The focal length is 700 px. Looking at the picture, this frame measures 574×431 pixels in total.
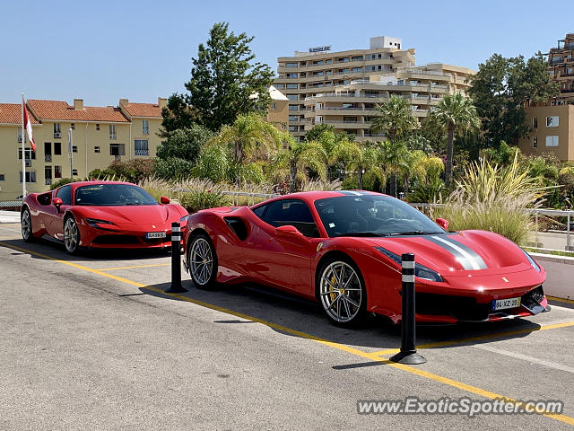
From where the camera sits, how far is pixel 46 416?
448cm

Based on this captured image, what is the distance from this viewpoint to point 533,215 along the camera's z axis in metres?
11.5

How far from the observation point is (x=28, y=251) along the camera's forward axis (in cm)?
1341

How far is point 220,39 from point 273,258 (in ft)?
222

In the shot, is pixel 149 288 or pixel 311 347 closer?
pixel 311 347

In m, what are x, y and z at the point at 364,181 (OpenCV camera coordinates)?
(5.90, -2.56, 53.44)

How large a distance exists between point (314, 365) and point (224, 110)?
6811 centimetres

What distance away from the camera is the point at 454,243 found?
7.11 metres

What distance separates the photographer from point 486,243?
7.34 m

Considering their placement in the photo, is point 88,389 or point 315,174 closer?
point 88,389

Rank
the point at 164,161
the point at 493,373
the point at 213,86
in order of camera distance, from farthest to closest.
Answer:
1. the point at 213,86
2. the point at 164,161
3. the point at 493,373

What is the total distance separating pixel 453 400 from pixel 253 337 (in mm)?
2370

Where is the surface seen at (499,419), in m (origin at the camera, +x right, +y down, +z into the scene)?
(1.34, 1.29, 4.44)

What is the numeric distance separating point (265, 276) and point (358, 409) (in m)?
3.60

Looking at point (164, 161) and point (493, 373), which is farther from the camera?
point (164, 161)

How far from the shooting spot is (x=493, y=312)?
6465 mm

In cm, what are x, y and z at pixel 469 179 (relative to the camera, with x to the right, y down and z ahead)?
(356, -71, 1369)

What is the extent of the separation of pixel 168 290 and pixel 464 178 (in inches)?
295

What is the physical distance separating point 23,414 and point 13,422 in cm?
15

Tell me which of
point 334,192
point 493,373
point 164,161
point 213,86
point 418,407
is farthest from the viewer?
point 213,86

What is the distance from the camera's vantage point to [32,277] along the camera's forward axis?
10273 mm

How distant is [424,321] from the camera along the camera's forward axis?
6.36m

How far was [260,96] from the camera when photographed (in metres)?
74.5
